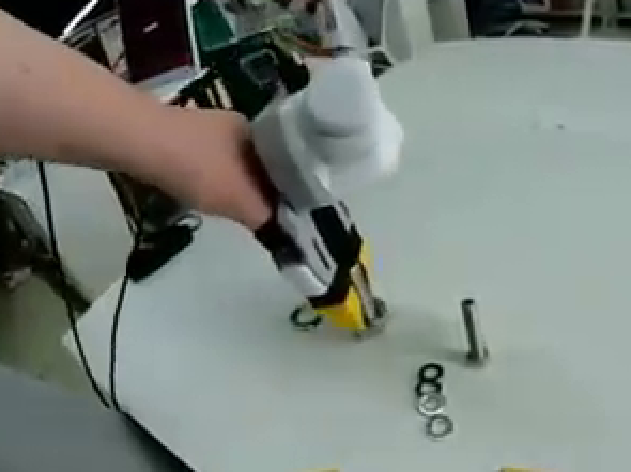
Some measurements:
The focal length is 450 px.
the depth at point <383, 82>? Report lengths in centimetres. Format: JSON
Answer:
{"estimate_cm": 98.3}
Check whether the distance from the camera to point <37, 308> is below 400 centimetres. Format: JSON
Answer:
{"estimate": true}
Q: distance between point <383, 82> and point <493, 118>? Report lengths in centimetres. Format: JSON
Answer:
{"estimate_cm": 39.6}
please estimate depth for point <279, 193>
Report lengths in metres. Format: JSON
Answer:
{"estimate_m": 0.281}
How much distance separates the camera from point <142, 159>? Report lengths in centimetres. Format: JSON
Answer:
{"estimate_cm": 24.7}
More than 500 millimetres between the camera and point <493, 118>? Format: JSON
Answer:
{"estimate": true}
